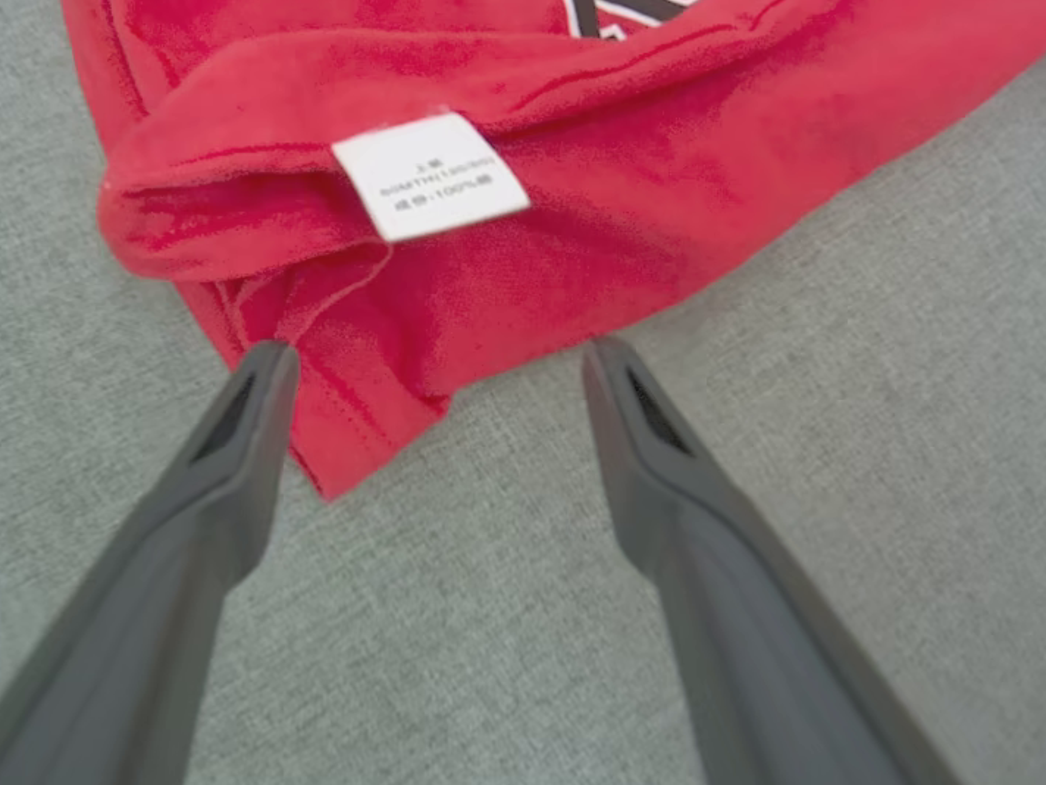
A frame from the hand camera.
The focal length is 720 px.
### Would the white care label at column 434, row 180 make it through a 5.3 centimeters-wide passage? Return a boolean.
true

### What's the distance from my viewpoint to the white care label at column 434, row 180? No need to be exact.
Maybe 5 inches.

